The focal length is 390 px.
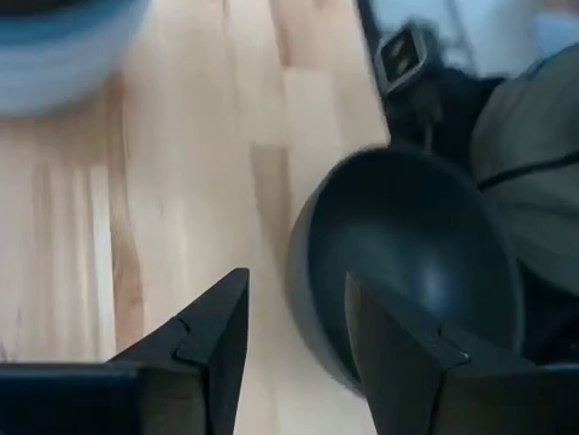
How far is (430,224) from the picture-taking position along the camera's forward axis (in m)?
0.270

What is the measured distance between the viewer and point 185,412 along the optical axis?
1.80 inches

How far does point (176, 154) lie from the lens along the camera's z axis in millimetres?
252

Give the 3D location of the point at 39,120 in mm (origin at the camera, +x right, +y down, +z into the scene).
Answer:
(-146, -57, 219)

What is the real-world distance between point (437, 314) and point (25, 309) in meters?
0.247

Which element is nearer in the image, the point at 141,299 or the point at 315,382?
the point at 141,299

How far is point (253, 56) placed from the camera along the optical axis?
305 millimetres

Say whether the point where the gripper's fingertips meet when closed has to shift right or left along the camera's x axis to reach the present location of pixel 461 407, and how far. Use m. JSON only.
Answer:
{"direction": "right", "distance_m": 0.021}

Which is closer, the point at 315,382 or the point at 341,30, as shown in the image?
the point at 315,382

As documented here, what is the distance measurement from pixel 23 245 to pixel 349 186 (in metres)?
0.185

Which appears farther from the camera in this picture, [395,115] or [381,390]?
[395,115]

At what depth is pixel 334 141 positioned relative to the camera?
1.040 feet

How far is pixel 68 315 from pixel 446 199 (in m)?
0.235

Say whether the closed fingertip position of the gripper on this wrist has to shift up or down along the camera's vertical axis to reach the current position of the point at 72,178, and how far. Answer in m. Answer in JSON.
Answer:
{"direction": "up", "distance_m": 0.043}

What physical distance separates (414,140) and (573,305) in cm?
52.1

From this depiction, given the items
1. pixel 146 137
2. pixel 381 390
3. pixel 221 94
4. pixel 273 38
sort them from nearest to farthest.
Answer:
pixel 381 390 → pixel 146 137 → pixel 221 94 → pixel 273 38

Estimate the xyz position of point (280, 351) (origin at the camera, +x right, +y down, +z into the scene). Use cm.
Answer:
(-0.6, 8.4, 24.5)

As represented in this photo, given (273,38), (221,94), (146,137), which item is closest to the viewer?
(146,137)

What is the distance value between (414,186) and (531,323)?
536 mm

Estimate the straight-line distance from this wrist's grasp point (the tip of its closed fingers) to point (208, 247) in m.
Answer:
0.144

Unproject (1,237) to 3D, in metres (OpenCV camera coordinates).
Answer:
(-0.150, 0.010, 0.194)

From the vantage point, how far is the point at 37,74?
0.495 feet

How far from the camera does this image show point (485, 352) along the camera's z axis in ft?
0.215

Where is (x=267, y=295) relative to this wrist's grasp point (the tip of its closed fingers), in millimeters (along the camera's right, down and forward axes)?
(-19, 30, 142)

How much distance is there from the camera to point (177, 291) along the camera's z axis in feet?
0.743

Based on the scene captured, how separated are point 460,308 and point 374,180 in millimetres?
105

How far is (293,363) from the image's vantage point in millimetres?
246
